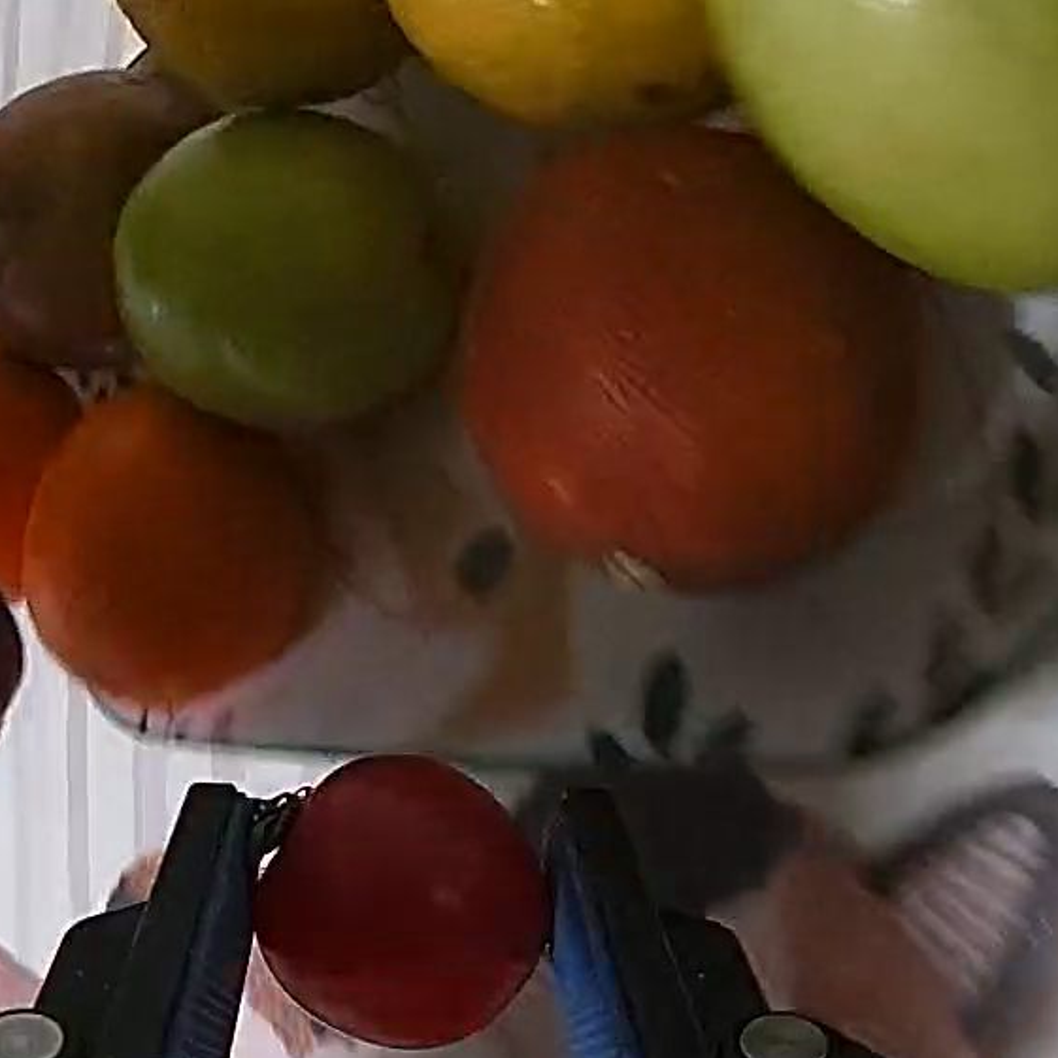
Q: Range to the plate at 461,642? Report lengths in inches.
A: ~7.7 inches.
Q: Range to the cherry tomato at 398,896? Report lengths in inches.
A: ~4.6 inches.
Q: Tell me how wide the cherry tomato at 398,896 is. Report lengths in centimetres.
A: ~3.1 centimetres.
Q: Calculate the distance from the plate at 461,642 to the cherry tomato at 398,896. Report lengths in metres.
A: ~0.082 metres.
